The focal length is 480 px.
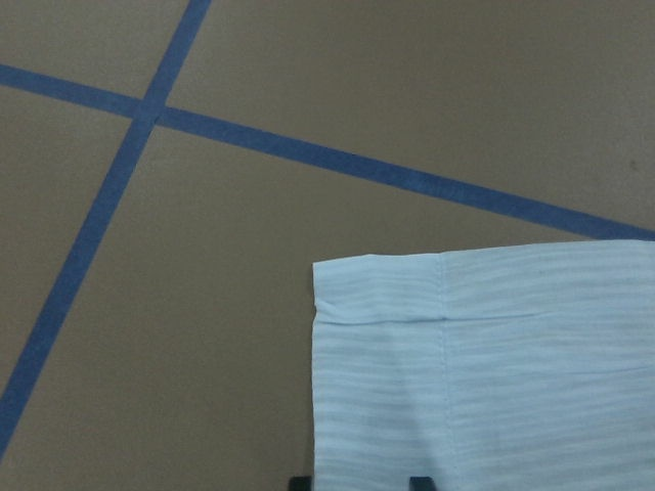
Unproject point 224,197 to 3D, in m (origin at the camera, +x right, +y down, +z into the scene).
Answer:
(-0.042, -0.021, 0.195)

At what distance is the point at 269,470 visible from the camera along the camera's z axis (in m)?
0.16

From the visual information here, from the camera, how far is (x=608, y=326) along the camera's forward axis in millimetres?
177

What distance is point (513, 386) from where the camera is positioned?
0.17 m

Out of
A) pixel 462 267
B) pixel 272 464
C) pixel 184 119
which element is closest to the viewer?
pixel 272 464

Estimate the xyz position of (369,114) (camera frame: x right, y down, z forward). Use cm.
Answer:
(1.8, -5.8, 20.7)

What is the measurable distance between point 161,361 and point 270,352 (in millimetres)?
40

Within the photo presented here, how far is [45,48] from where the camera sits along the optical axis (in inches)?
8.59

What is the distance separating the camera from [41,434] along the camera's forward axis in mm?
167

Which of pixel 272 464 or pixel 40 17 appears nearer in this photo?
pixel 272 464

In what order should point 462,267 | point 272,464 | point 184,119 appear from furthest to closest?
1. point 184,119
2. point 462,267
3. point 272,464

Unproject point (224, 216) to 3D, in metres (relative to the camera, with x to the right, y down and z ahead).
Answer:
(-0.042, -0.013, 0.192)

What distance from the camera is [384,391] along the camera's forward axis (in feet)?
0.56

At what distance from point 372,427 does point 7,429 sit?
129 millimetres

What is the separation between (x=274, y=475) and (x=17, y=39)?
22.3 centimetres

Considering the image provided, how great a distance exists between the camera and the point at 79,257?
187 mm

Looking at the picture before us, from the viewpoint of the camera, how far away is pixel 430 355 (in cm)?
17.4

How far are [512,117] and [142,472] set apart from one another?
0.659 feet

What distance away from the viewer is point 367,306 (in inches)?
7.07

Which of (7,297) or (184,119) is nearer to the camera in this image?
(7,297)

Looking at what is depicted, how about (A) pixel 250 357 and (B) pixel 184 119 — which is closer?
(A) pixel 250 357

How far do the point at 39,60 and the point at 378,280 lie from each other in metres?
0.18

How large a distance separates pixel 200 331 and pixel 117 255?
0.05 m
